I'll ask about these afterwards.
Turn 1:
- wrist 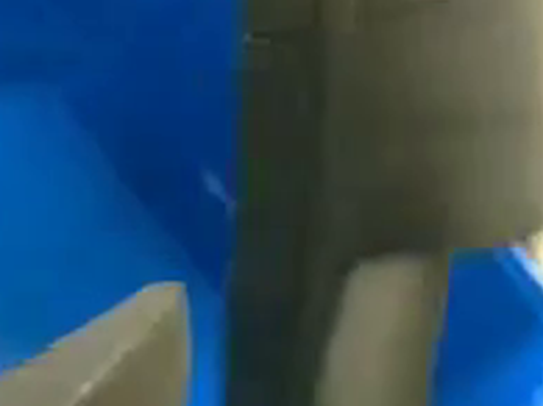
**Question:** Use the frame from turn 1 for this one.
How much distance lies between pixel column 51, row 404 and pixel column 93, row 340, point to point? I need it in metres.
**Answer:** around 0.014 metres

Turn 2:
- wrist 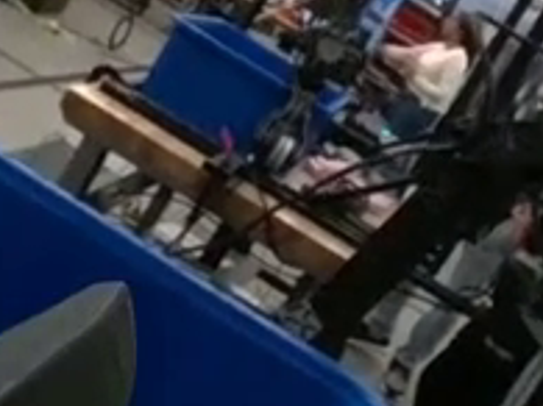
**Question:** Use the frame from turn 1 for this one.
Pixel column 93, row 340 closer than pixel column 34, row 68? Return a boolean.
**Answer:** true

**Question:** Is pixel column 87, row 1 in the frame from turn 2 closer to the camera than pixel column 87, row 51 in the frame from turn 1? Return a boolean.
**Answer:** false

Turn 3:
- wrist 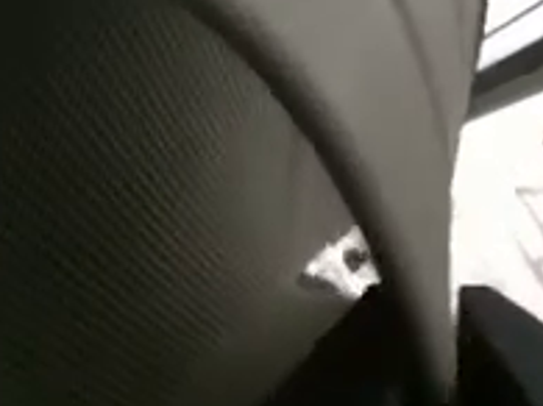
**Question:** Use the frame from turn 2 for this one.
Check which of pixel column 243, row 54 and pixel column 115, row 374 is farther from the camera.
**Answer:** pixel column 243, row 54

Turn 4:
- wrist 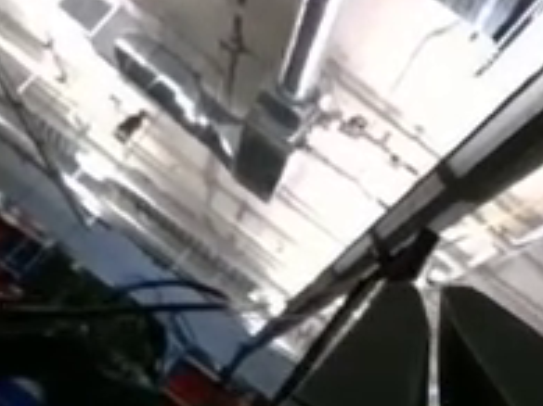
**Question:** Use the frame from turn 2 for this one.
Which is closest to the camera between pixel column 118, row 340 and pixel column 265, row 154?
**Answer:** pixel column 118, row 340

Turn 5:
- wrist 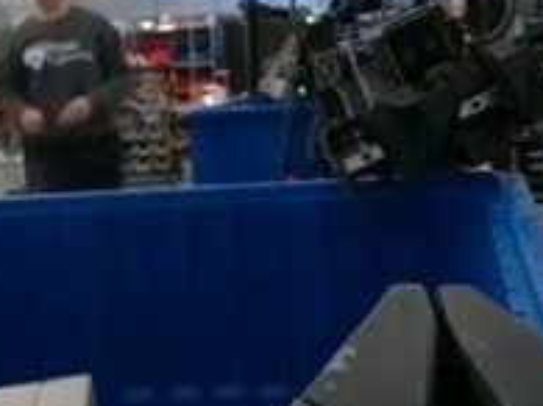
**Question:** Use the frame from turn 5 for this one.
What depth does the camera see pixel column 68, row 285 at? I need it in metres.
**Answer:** around 0.684 metres

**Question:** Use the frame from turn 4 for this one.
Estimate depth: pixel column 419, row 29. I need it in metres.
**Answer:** around 3.477 metres

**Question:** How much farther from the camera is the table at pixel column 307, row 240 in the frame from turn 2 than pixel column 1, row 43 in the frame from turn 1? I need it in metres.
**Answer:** 1.474 metres

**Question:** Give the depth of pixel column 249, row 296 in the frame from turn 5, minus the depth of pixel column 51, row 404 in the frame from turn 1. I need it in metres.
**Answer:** 0.580 metres

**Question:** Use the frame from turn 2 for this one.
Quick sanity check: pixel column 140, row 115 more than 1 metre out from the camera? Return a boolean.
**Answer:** true

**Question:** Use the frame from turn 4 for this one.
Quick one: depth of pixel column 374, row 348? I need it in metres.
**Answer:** around 0.085 metres

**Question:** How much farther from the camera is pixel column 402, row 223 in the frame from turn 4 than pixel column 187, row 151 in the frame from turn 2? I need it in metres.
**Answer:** 1.407 metres

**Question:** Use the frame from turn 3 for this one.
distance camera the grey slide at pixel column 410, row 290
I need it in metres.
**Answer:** around 0.090 metres

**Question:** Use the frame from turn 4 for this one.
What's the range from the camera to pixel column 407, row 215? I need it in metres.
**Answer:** around 3.475 metres

